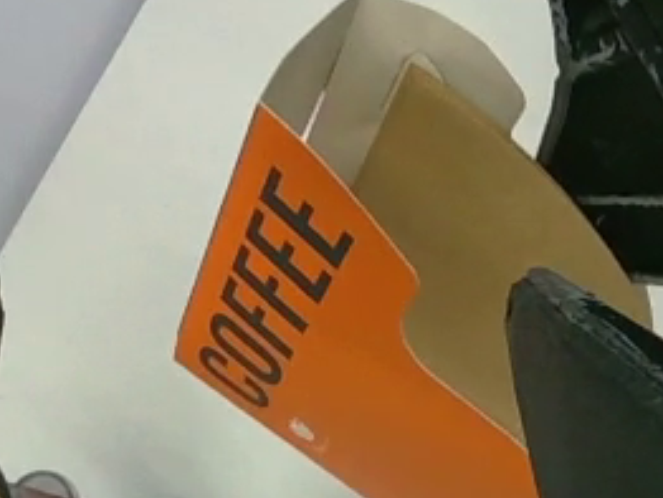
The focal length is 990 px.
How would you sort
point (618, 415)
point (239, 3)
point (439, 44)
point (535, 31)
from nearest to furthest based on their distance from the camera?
point (618, 415) < point (439, 44) < point (535, 31) < point (239, 3)

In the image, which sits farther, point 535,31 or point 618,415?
point 535,31

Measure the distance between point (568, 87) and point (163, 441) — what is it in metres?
0.523

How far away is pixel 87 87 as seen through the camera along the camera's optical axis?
83.1cm

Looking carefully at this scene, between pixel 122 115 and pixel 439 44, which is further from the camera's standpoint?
pixel 122 115

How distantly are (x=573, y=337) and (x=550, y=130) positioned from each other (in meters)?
0.118

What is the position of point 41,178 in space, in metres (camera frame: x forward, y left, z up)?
(0.821, 0.246, 0.060)

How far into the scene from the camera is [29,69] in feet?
2.543

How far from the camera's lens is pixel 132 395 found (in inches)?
27.78

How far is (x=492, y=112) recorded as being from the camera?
24.5 cm

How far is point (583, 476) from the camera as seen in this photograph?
12.1 cm

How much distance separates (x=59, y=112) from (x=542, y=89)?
405 millimetres

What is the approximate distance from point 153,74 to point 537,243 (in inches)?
23.75

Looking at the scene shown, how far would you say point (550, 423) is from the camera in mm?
133

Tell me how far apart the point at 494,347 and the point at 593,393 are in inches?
5.55

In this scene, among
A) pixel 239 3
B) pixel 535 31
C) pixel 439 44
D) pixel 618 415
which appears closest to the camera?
pixel 618 415

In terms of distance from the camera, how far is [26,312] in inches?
30.51

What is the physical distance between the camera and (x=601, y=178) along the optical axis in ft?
0.783

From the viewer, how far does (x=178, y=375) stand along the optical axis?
0.694m

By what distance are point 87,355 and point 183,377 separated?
0.090 meters

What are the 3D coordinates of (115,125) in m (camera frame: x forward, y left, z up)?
(0.801, 0.179, 0.103)

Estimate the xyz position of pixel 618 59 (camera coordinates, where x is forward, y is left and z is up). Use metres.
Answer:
(0.206, -0.059, 0.039)
